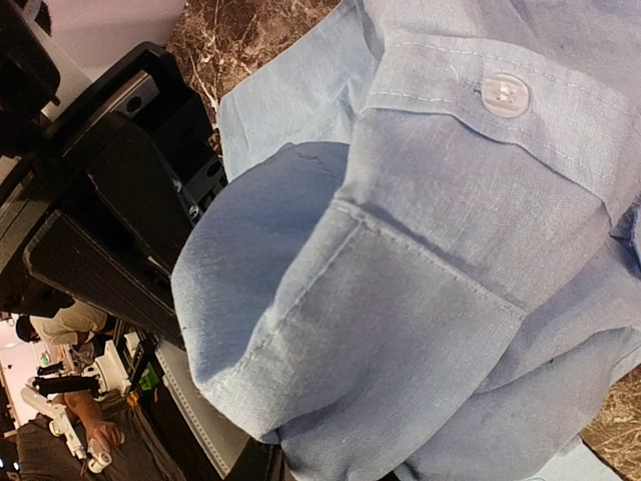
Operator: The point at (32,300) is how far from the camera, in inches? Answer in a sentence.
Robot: The depth is 3.5 in.
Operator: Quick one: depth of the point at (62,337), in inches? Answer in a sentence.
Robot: Its depth is about 75.4 in.
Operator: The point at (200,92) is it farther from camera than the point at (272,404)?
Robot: Yep.
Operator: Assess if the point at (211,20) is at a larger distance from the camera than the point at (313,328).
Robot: Yep.
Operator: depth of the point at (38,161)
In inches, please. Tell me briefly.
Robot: Looks like 3.1 in.
